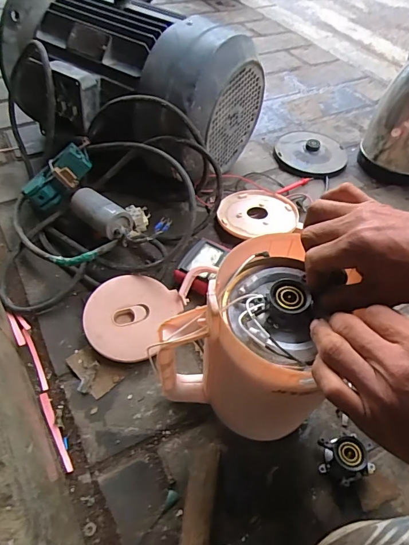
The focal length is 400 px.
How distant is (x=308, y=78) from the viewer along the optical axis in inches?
44.66

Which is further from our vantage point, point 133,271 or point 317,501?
point 133,271

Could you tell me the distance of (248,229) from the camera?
0.67 m

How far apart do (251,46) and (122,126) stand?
24.5 centimetres

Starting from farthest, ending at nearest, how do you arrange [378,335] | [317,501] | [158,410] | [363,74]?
[363,74]
[158,410]
[317,501]
[378,335]

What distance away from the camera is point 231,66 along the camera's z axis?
0.61 meters

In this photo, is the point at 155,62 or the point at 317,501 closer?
the point at 317,501

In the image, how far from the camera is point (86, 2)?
2.311 feet

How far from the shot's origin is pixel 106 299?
0.56m

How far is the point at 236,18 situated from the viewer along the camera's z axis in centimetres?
147.1

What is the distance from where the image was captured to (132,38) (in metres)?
0.64

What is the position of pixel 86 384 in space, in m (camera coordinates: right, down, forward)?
(-0.152, 0.144, 0.510)

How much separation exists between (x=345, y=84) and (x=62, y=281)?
3.177ft

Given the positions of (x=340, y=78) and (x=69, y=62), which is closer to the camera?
(x=69, y=62)

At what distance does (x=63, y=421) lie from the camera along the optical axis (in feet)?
1.60

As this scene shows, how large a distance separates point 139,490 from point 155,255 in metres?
0.35

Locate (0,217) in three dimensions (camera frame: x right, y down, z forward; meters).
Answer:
(-0.361, -0.097, 0.706)

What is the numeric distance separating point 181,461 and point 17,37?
78.2cm

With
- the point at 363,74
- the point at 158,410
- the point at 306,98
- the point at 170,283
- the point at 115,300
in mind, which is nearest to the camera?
the point at 158,410

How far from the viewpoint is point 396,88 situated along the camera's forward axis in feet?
2.56

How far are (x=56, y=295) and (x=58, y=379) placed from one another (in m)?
0.13

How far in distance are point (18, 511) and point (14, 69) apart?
75.0cm

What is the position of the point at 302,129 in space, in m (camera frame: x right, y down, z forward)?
(0.229, -0.337, 0.933)
